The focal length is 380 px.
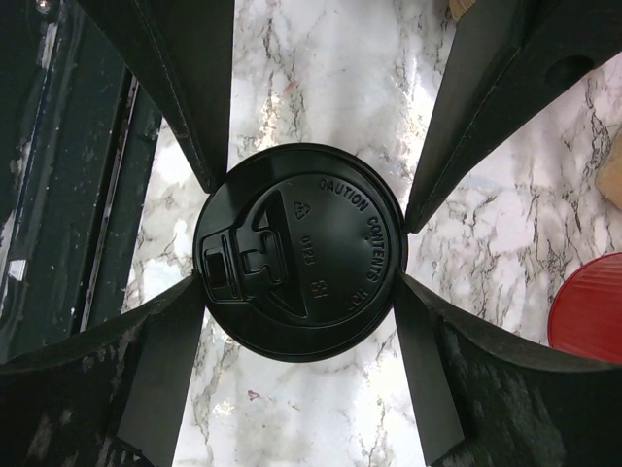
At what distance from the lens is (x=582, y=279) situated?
0.238 m

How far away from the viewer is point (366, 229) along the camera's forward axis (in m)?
0.144

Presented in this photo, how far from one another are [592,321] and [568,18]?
0.659 feet

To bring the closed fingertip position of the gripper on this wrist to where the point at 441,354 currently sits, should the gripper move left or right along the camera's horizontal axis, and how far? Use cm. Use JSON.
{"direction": "right", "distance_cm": 3.8}

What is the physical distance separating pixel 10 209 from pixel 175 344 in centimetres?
26.2

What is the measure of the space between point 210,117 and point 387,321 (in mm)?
186

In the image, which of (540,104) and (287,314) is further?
(287,314)

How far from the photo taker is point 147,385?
0.320ft

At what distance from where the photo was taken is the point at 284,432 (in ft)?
0.866

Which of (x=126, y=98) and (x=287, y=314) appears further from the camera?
(x=126, y=98)

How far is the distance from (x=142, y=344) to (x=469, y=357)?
0.253ft

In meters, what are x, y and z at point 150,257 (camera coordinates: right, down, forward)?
(-0.121, 0.016, 0.280)

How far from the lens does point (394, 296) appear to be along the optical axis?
0.481 ft

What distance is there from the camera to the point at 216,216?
14.5 centimetres

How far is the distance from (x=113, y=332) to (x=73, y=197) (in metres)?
0.245

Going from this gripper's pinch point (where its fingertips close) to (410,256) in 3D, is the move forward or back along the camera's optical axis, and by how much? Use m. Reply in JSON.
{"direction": "forward", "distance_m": 0.113}

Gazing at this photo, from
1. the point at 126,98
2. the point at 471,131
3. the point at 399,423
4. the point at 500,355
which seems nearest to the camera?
the point at 500,355

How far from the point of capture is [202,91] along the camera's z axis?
0.387 feet

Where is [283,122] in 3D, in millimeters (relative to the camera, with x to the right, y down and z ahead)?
(-22, -82, 276)

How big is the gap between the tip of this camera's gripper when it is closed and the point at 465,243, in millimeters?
156

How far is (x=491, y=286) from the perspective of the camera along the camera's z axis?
0.256 meters

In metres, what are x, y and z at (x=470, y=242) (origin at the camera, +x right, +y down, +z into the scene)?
(0.107, 0.005, 0.259)

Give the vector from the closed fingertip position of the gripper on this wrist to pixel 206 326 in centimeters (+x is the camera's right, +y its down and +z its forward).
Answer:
(-7.1, 4.5, 12.4)

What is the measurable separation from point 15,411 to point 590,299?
263 mm

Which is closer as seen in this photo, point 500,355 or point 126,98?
point 500,355

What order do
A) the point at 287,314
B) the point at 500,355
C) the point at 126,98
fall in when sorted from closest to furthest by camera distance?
the point at 500,355 < the point at 287,314 < the point at 126,98

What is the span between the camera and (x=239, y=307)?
14.4 centimetres
